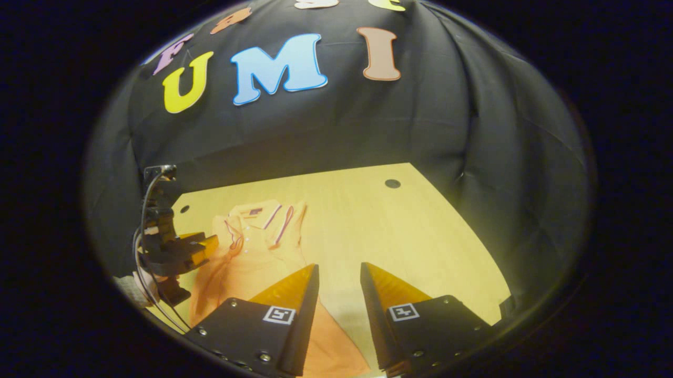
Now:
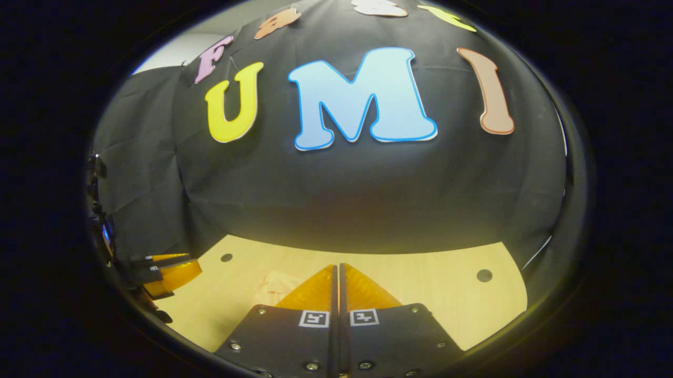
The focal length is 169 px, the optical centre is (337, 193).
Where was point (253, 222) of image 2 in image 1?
[204, 172]
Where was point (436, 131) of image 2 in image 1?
[326, 81]
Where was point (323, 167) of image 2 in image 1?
[252, 114]
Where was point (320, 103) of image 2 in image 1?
[252, 73]
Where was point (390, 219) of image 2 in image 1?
[303, 144]
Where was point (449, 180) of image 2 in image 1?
[341, 111]
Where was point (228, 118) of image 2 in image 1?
[182, 94]
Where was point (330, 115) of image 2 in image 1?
[258, 80]
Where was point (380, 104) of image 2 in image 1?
[291, 69]
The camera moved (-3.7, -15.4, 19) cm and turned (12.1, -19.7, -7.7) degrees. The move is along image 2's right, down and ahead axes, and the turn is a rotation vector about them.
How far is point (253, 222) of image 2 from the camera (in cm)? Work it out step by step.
In image 1: (204, 172)
Lens distortion: too large to triangulate
Estimated depth ≈ 57.4 cm
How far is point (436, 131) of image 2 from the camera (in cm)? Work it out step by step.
In image 1: (326, 81)
Lens distortion: too large to triangulate
Estimated depth ≈ 30.9 cm
